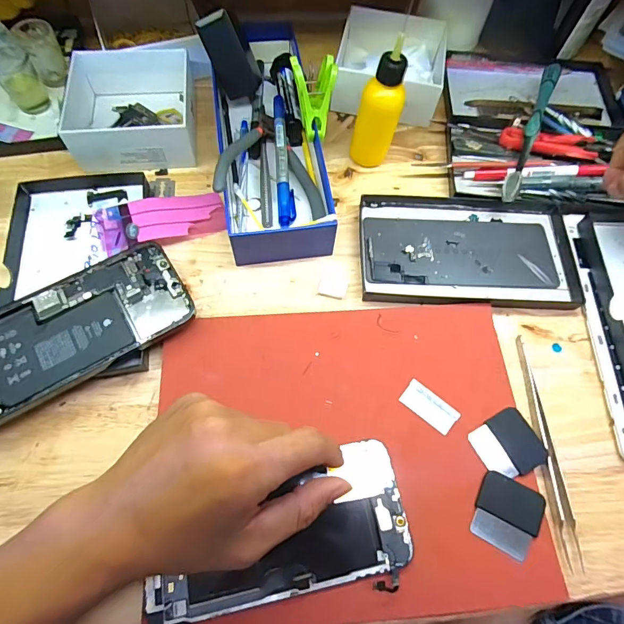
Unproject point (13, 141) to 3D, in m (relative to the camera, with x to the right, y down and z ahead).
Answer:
(-0.273, -0.156, 0.373)

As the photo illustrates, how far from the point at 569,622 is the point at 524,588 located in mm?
186

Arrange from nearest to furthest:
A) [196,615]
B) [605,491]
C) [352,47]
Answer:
[196,615] → [605,491] → [352,47]

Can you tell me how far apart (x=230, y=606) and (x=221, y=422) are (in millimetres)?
122

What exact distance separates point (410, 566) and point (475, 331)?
6.49 inches

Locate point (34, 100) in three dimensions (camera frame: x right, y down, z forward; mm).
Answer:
(-255, -194, 376)

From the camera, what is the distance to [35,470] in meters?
0.266

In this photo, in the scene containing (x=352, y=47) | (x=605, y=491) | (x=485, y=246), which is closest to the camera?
(x=605, y=491)

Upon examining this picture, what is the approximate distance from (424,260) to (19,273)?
0.321 meters

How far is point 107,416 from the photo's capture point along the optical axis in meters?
0.279

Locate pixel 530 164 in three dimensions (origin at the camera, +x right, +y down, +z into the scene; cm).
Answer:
(20.0, -13.5, 37.3)

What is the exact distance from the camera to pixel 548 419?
0.947ft

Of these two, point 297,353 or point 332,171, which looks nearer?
point 297,353

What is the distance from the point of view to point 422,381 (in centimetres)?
29.3

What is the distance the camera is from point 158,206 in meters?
0.339

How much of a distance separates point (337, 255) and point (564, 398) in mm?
201

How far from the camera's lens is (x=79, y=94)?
35.7 cm

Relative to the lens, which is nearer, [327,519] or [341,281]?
[327,519]

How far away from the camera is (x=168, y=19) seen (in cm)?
45.5

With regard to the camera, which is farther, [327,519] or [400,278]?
[400,278]

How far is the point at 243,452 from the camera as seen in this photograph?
0.185 m

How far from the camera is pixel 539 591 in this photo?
0.795ft

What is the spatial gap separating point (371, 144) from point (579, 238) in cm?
19.7
